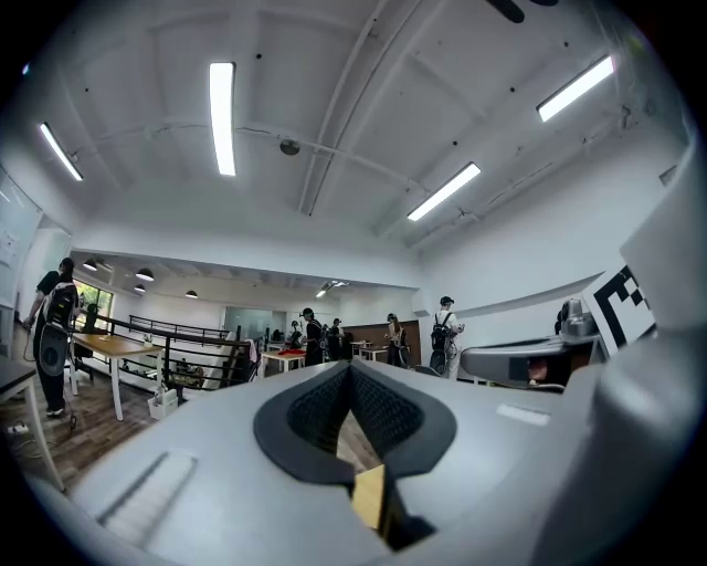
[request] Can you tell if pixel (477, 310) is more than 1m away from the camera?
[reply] yes
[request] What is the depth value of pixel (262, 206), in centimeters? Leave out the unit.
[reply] 296.1
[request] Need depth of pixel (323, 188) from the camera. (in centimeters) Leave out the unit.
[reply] 271.2
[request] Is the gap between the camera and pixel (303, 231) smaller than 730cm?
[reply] yes
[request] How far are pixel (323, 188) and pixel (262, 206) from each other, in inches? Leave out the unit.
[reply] 51.6
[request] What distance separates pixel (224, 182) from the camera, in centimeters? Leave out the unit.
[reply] 250.7
